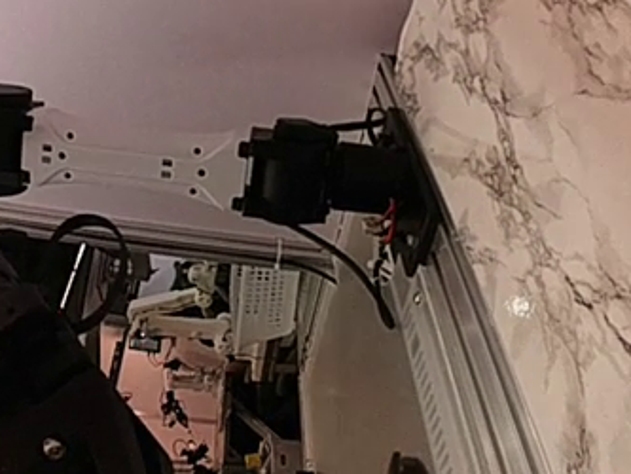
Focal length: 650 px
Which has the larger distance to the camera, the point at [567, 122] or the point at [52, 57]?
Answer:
point at [52, 57]
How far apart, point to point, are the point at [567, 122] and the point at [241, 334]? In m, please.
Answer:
0.966
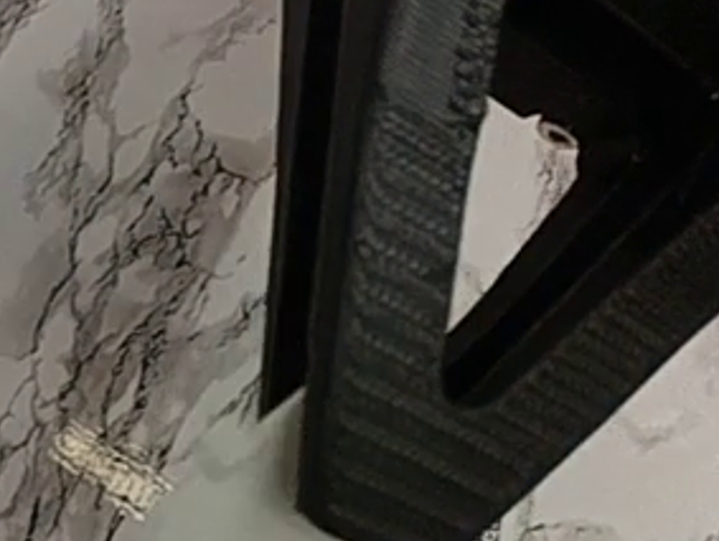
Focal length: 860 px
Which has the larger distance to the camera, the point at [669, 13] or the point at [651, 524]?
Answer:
point at [651, 524]
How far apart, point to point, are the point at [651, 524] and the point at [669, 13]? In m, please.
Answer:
0.224
